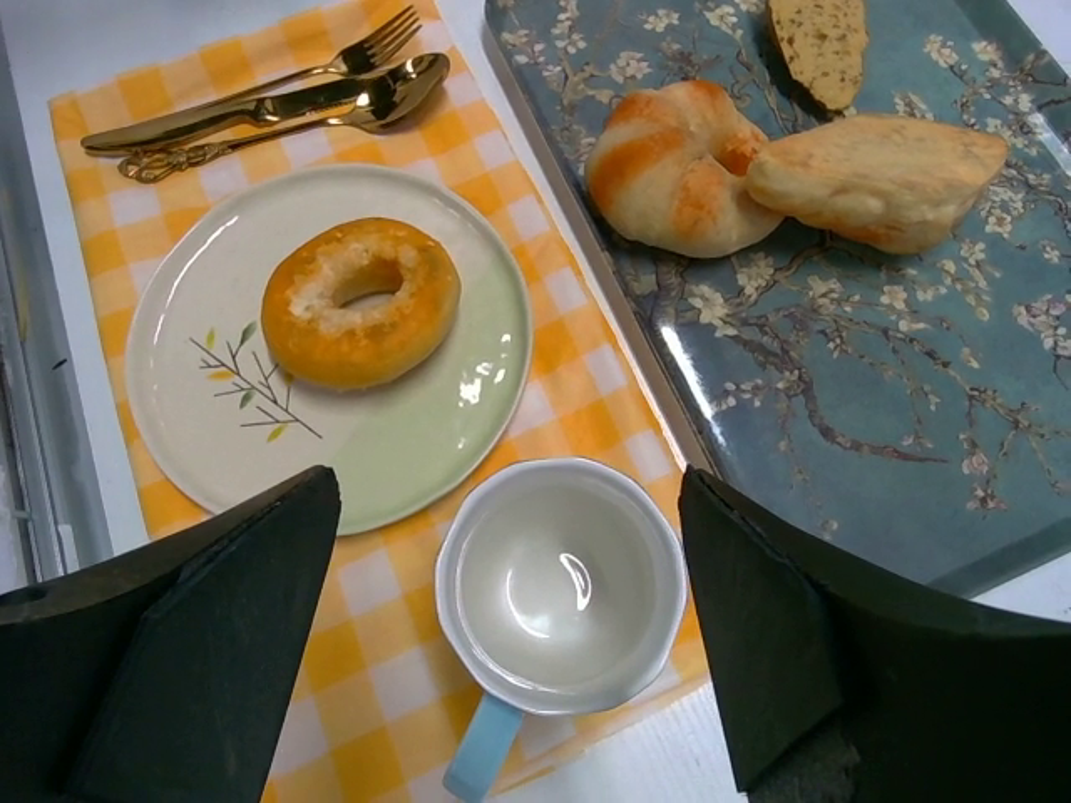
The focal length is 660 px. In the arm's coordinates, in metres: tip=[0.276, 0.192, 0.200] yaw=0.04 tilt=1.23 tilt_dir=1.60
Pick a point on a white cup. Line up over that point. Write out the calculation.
White cup: pixel (559, 569)
Spot straight below the gripper: (515, 561)
Gap right in the image ≈ 0.021 m
Gap up in the image ≈ -0.002 m
Image right, in the arm's axes = (cos(yaw), sin(yaw)) = (cos(0.04), sin(0.04)) = (0.999, 0.040)
Image up, in the arm's axes = (-sin(yaw), cos(yaw)) = (-0.040, 0.999)
Move = gap right × image right + gap up × image up = 0.021 × (0.999, 0.040) + (-0.002) × (-0.040, 0.999) = (0.021, -0.001) m
New position = tip + move = (0.276, 0.192) + (0.021, -0.001) = (0.297, 0.191) m
Length of the move = √(0.021² + (-0.001)²) = 0.021 m
Lined up before moving (within 0.02 m)? 0.021 ≥ 0.02, so no
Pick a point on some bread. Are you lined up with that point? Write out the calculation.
Bread: pixel (891, 183)
Spot straight below the gripper: (515, 561)
Gap right in the image ≈ 0.180 m
Gap up in the image ≈ 0.177 m
Image right, in the arm's axes = (cos(yaw), sin(yaw)) = (cos(0.04), sin(0.04)) = (0.999, 0.040)
Image up, in the arm's axes = (-sin(yaw), cos(yaw)) = (-0.040, 0.999)
Move = gap right × image right + gap up × image up = 0.180 × (0.999, 0.040) + 0.177 × (-0.040, 0.999) = (0.173, 0.184) m
New position = tip + move = (0.276, 0.192) + (0.173, 0.184) = (0.449, 0.376) m
Length of the move = √(0.173² + 0.184²) = 0.253 m
Lined up (within 0.02 m)? 0.253 ≥ 0.02, so no
